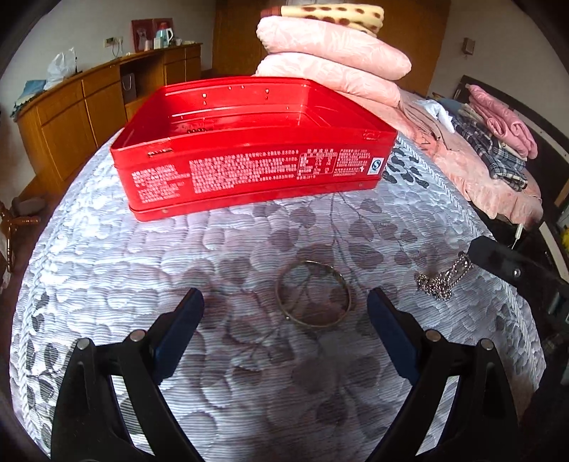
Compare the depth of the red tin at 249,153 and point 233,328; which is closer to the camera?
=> point 233,328
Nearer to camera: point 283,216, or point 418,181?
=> point 283,216
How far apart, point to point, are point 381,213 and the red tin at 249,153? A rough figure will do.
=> 13 cm
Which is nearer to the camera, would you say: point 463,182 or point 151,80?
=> point 463,182
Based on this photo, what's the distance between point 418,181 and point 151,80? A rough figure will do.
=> 239 cm
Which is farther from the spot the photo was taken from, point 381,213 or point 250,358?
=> point 381,213
